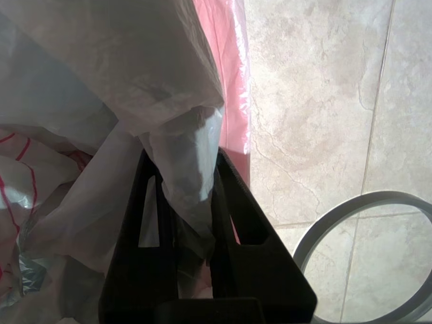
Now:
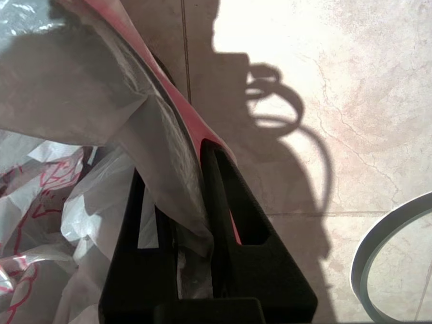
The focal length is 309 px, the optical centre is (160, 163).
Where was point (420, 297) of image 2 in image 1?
[343, 296]
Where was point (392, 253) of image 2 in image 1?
[319, 259]
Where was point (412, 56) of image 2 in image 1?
[321, 91]
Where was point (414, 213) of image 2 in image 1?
[332, 222]
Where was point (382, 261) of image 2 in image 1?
[312, 267]
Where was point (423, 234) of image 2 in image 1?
[340, 239]
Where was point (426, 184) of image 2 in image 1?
[339, 196]
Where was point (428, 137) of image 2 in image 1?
[337, 156]
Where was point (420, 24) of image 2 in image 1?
[324, 67]
